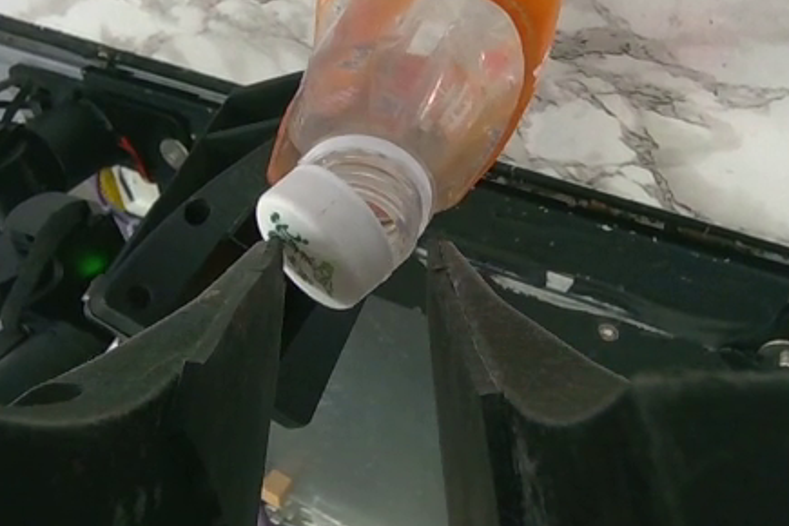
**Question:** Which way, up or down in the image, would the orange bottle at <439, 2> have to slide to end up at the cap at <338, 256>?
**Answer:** down

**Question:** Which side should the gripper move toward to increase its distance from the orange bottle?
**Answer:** left

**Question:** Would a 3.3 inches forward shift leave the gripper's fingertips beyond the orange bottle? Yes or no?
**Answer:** yes

